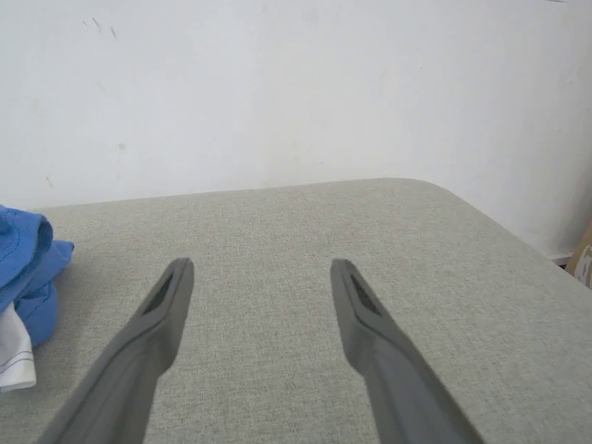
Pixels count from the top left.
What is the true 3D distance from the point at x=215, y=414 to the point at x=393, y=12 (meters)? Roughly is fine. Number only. 0.55
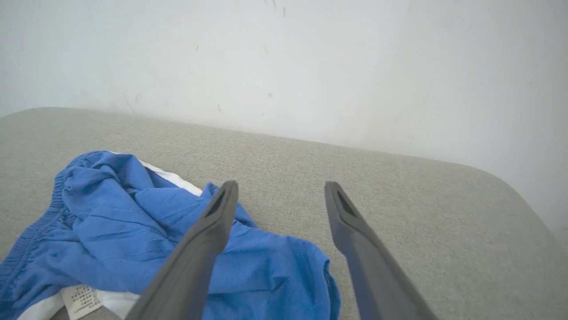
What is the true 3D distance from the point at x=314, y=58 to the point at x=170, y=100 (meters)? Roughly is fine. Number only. 0.37
